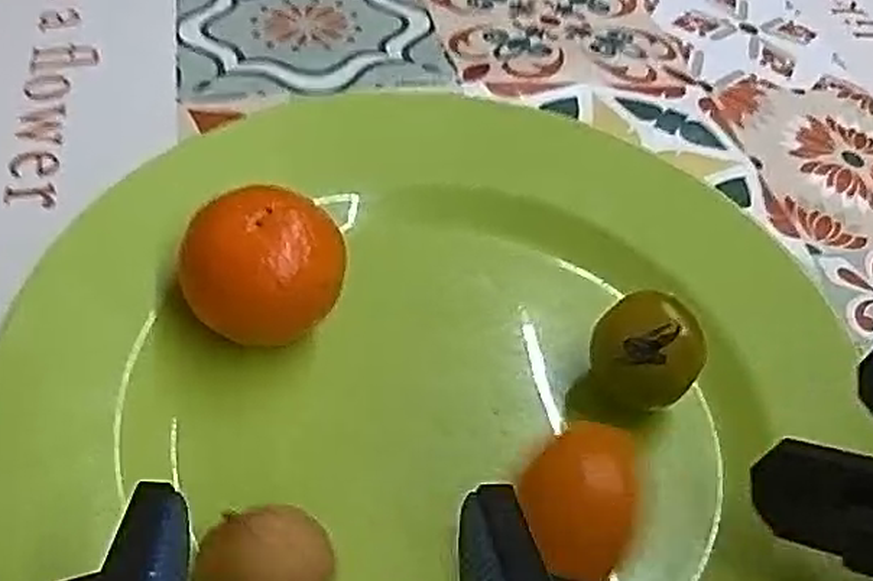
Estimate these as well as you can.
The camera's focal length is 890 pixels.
Q1. Counting objects from the left edge of the photo, would the brown round fruit near (265, 568) be counted before the green fruit near (651, 340)?
A1. yes

Q2. Which of the brown round fruit near (265, 568) or the green fruit near (651, 340) sits with a smaller gap to the image's lower border?
A2. the brown round fruit

